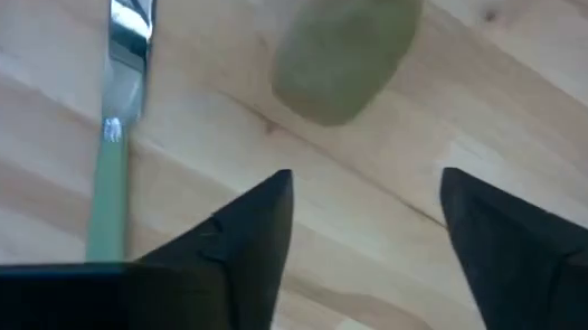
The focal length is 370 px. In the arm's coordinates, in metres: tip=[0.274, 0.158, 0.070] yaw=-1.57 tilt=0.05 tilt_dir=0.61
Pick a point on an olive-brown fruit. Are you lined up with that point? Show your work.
Olive-brown fruit: at (345, 39)
Spot straight below the gripper: (367, 115)
Offset right in the picture ≈ -0.011 m
Offset up in the picture ≈ 0.039 m
Picture right, in the arm's axes = (cos(yaw), sin(yaw)) = (cos(-1.57), sin(-1.57)) = (0.001, -1.000)
Picture up, in the arm's axes = (-sin(yaw), cos(yaw)) = (1.000, 0.001)
Move = offset right * picture right + offset up * picture up = -0.011 * (0.001, -1.000) + 0.039 * (1.000, 0.001) = (0.039, 0.011) m
New position = tip + move = (0.274, 0.158) + (0.039, 0.011) = (0.313, 0.169) m
Length of the move = sqrt(0.039^2 + 0.011^2) = 0.041 m
Lined up (within 0.02 m)? 0.041 >= 0.02, so no
